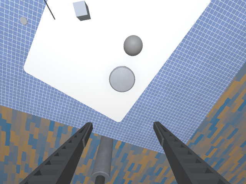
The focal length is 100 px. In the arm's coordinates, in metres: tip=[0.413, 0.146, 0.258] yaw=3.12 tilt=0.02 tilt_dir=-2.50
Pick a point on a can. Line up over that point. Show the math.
Can: pixel (122, 79)
Spot straight below the gripper: (121, 82)
Gap right in the picture ≈ 0.001 m
Gap up in the picture ≈ 0.013 m
Picture right, in the arm's axes = (cos(yaw), sin(yaw)) = (cos(3.12), sin(3.12)) = (-1.000, 0.022)
Picture up, in the arm's axes = (-sin(yaw), cos(yaw)) = (-0.022, -1.000)
Move = gap right * picture right + gap up * picture up = 0.001 * (-1.000, 0.022) + 0.013 * (-0.022, -1.000) = (-0.001, -0.013) m
Target = tip + move = (0.413, 0.146) + (-0.001, -0.013) = (0.412, 0.133) m
Distance to move = sqrt((-0.001)^2 + (-0.013)^2) = 0.013 m
Lined up before moving (within 0.02 m)? 0.013 < 0.02, so yes
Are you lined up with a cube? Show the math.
Cube: pixel (81, 10)
Spot straight below the gripper: (121, 82)
Gap right in the picture ≈ -0.104 m
Gap up in the picture ≈ 0.196 m
Picture right, in the arm's axes = (cos(yaw), sin(yaw)) = (cos(3.12), sin(3.12)) = (-1.000, 0.022)
Picture up, in the arm's axes = (-sin(yaw), cos(yaw)) = (-0.022, -1.000)
Move = gap right * picture right + gap up * picture up = -0.104 * (-1.000, 0.022) + 0.196 * (-0.022, -1.000) = (0.100, -0.198) m
Target = tip + move = (0.413, 0.146) + (0.100, -0.198) = (0.513, -0.052) m
Distance to move = sqrt(0.100^2 + (-0.198)^2) = 0.222 m
Lined up (within 0.02 m)? 0.222 >= 0.02, so no
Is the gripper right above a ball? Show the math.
Ball: pixel (133, 45)
Spot straight below the gripper: (121, 82)
Gap right in the picture ≈ 0.032 m
Gap up in the picture ≈ 0.108 m
Picture right, in the arm's axes = (cos(yaw), sin(yaw)) = (cos(3.12), sin(3.12)) = (-1.000, 0.022)
Picture up, in the arm's axes = (-sin(yaw), cos(yaw)) = (-0.022, -1.000)
Move = gap right * picture right + gap up * picture up = 0.032 * (-1.000, 0.022) + 0.108 * (-0.022, -1.000) = (-0.034, -0.107) m
Target = tip + move = (0.413, 0.146) + (-0.034, -0.107) = (0.379, 0.039) m
Distance to move = sqrt((-0.034)^2 + (-0.107)^2) = 0.112 m
Lined up (within 0.02 m)? 0.112 >= 0.02, so no
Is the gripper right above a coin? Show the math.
Coin: pixel (23, 20)
Spot straight below the gripper: (121, 82)
Gap right in the picture ≈ -0.287 m
Gap up in the picture ≈ 0.183 m
Picture right, in the arm's axes = (cos(yaw), sin(yaw)) = (cos(3.12), sin(3.12)) = (-1.000, 0.022)
Picture up, in the arm's axes = (-sin(yaw), cos(yaw)) = (-0.022, -1.000)
Move = gap right * picture right + gap up * picture up = -0.287 * (-1.000, 0.022) + 0.183 * (-0.022, -1.000) = (0.283, -0.189) m
Target = tip + move = (0.413, 0.146) + (0.283, -0.189) = (0.696, -0.043) m
Distance to move = sqrt(0.283^2 + (-0.189)^2) = 0.340 m
Lined up (within 0.02 m)? 0.340 >= 0.02, so no
